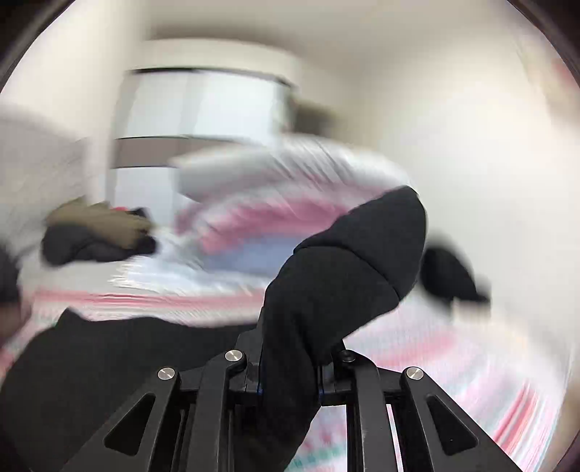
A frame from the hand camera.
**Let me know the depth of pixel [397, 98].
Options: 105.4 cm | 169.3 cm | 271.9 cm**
169.3 cm

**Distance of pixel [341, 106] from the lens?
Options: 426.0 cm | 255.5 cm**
255.5 cm

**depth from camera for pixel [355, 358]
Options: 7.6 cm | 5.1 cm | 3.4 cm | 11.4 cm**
7.6 cm

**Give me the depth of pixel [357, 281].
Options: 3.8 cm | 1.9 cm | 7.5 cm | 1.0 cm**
7.5 cm

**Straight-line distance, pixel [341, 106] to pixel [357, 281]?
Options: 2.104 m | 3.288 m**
3.288 m

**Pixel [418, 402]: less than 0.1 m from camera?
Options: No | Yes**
Yes

